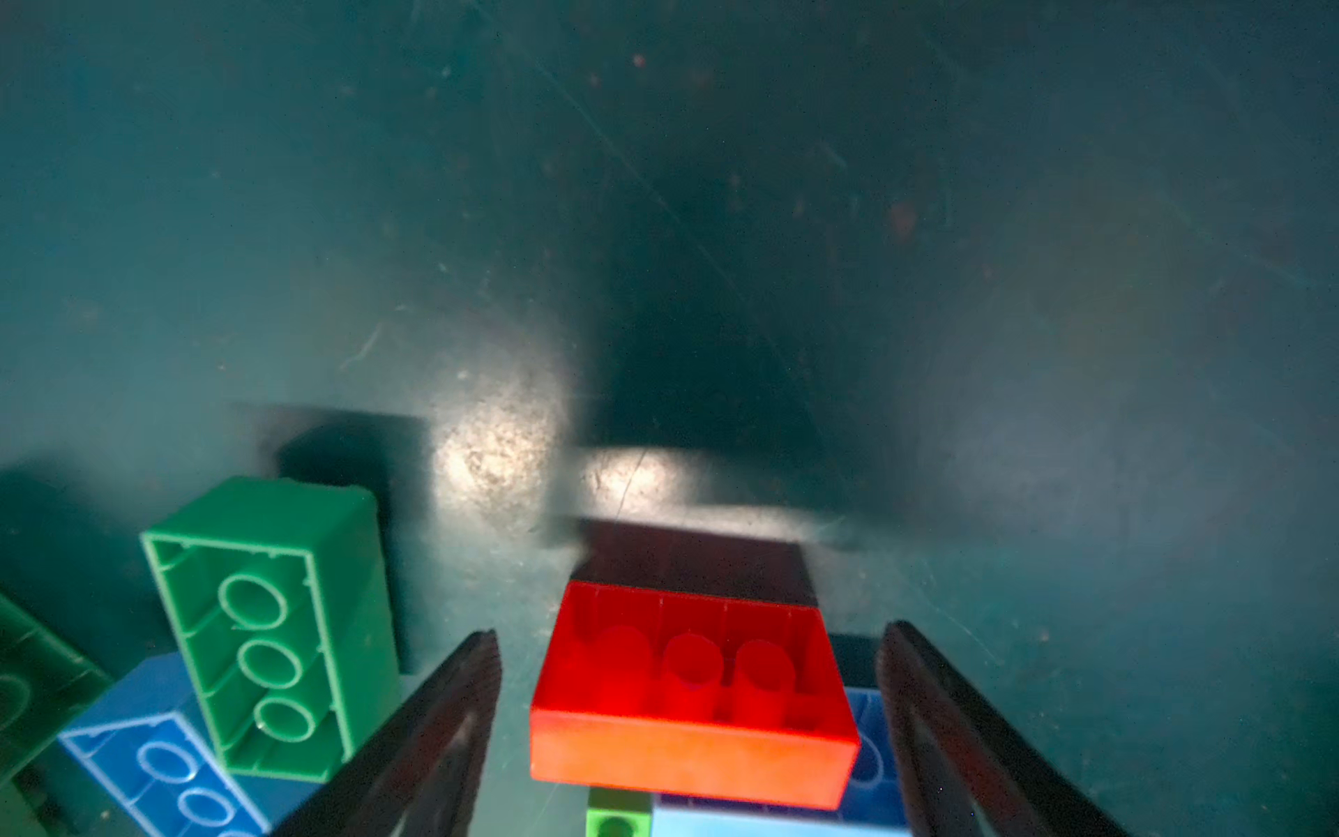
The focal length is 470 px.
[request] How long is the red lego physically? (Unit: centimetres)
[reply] Approx. 6.3 centimetres
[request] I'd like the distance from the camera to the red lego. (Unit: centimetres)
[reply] Approx. 9.3 centimetres
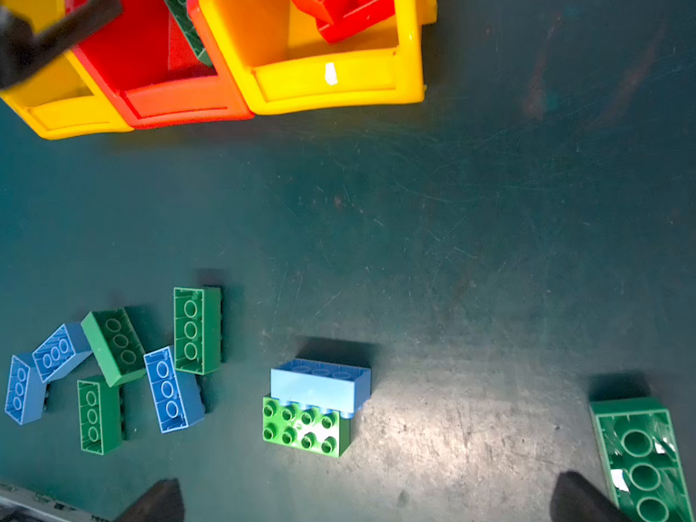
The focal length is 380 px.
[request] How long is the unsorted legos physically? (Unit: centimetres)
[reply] Approx. 6.6 centimetres
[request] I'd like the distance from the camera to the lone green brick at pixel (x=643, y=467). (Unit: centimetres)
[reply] Approx. 18.8 centimetres
